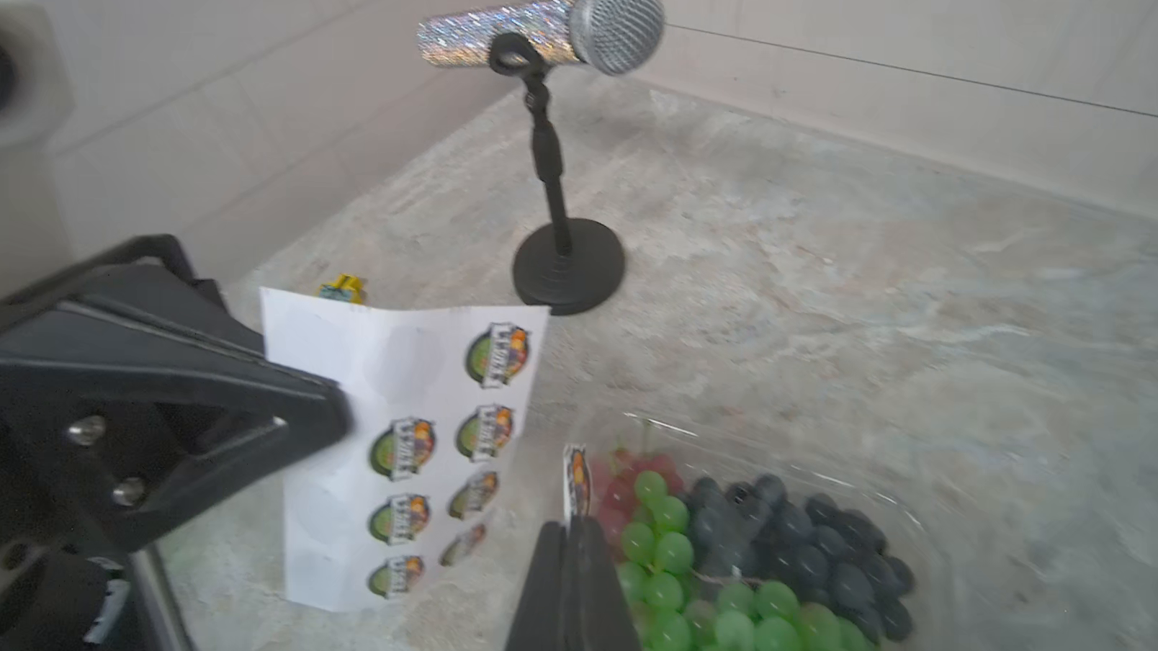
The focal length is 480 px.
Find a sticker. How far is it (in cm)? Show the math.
Position in the image: (496, 356)
Endpoints: (474, 379), (522, 329)
Span in the image = sqrt((522 - 474)^2 + (379 - 329)^2) = 69 px
Real span ≈ 2.0 cm
Depth = focal length * real span / span in the image = 480 * 2.0 / 69 = 13.9 cm
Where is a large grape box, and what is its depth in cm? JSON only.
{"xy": [722, 456], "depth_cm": 35.0}
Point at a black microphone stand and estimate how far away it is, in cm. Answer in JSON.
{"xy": [568, 261], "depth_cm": 47.6}
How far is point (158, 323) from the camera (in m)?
0.14
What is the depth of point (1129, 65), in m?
0.39
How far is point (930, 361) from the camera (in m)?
0.37
